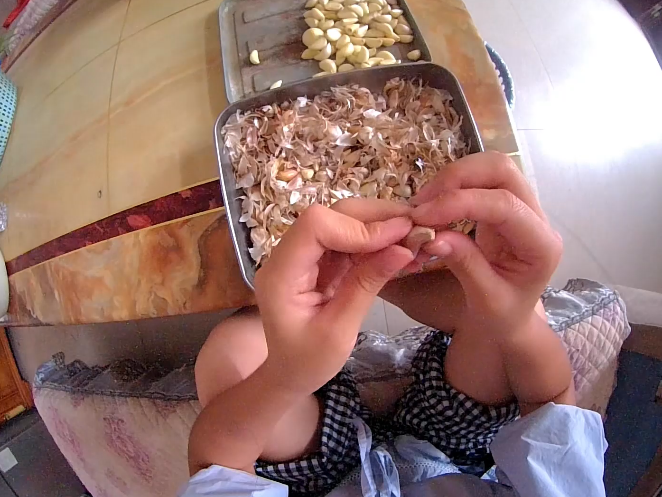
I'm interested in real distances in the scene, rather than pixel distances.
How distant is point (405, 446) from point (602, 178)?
1138 millimetres

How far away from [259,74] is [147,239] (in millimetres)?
237

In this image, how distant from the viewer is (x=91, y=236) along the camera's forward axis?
0.995 ft

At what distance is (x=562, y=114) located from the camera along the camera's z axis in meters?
0.72

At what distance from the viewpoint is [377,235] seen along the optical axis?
111mm

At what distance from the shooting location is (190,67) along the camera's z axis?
29.5 centimetres

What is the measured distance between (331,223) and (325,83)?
22.0cm

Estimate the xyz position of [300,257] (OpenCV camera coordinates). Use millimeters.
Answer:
(-12, 4, 115)

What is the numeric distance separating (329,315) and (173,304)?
26.7cm

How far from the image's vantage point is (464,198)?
0.11 m

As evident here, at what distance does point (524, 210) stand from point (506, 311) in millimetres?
57

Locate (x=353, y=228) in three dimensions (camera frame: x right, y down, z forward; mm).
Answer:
(9, -7, 111)

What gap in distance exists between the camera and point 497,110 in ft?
0.95

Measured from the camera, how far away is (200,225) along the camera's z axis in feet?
1.00

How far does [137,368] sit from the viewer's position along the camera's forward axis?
56.9cm

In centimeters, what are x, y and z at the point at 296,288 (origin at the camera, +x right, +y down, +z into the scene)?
(-1.5, 1.7, 12.3)

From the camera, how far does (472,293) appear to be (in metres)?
0.13

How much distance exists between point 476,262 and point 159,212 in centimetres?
32.9
